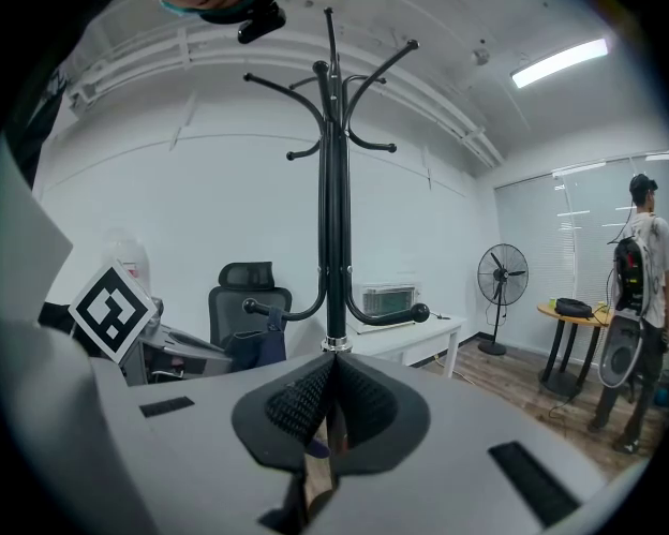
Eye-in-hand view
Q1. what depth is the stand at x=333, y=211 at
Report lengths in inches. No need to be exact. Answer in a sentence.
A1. From where the picture was taken, the stand at x=333, y=211 is about 10 inches away.

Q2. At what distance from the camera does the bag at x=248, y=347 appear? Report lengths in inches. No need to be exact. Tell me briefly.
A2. The bag at x=248, y=347 is at a depth of 8 inches.

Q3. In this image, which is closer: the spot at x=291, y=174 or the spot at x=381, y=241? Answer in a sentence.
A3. Of the spot at x=291, y=174 and the spot at x=381, y=241, the shallower in depth is the spot at x=291, y=174.

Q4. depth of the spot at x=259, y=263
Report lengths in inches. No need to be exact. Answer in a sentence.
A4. From the lens, the spot at x=259, y=263 is about 37 inches away.

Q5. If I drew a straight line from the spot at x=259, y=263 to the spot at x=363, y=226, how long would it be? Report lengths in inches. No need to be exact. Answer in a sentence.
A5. From the spot at x=259, y=263 to the spot at x=363, y=226 it is 36 inches.

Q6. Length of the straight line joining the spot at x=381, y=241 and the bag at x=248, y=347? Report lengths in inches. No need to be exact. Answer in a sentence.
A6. Between the spot at x=381, y=241 and the bag at x=248, y=347, the distance is 55 inches.

